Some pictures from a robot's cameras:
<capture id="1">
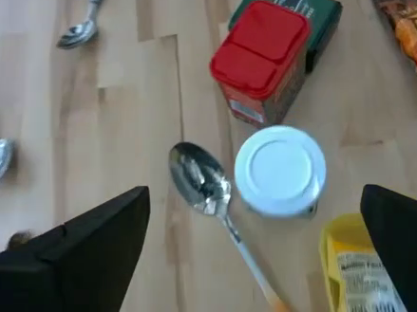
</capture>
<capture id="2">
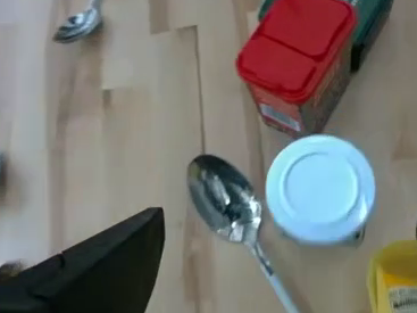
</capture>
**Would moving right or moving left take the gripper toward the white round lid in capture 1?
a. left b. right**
b

